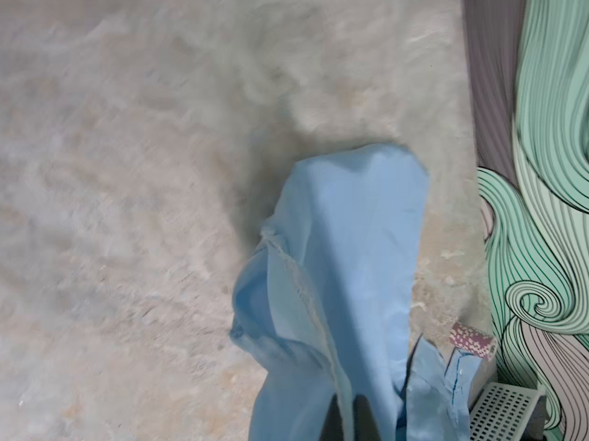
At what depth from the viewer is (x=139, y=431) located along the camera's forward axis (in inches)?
9.70

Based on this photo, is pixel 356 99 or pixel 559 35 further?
pixel 559 35

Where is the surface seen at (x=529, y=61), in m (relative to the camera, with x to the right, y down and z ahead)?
(0.320, -0.204, 0.383)

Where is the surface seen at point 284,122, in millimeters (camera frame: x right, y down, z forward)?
(-6, -79, 278)

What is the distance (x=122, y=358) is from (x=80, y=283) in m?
0.057

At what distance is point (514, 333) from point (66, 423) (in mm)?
743

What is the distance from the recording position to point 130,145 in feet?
0.726

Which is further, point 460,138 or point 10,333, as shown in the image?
point 460,138

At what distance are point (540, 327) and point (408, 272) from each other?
1.377 feet

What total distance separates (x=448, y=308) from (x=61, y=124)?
1.711 ft

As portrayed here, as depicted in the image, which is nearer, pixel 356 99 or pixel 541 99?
pixel 356 99

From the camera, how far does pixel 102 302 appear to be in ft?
0.735

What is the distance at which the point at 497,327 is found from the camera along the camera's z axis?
2.086 ft

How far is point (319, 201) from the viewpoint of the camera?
29.0 cm

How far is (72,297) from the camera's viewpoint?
0.216 m

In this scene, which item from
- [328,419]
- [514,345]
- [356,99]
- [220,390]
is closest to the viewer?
[328,419]

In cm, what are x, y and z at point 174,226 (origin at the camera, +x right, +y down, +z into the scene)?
(-8.3, 0.4, 24.1)

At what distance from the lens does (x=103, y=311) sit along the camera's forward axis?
8.86 inches

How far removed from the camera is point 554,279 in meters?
0.490

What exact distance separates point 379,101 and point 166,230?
0.245 meters

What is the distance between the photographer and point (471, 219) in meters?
0.495

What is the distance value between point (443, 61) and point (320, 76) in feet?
0.708

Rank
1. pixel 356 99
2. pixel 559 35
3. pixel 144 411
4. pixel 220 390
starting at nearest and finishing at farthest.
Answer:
pixel 144 411
pixel 220 390
pixel 356 99
pixel 559 35
